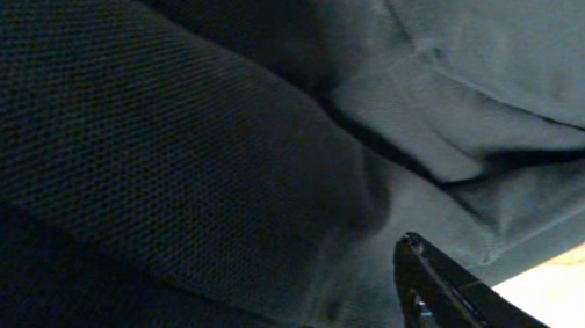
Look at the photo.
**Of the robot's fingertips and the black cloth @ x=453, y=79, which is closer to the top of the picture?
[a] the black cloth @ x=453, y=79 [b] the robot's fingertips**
a

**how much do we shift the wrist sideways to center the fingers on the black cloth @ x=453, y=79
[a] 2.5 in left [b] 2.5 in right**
b

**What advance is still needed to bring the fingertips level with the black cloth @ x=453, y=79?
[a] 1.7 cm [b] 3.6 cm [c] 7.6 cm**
c

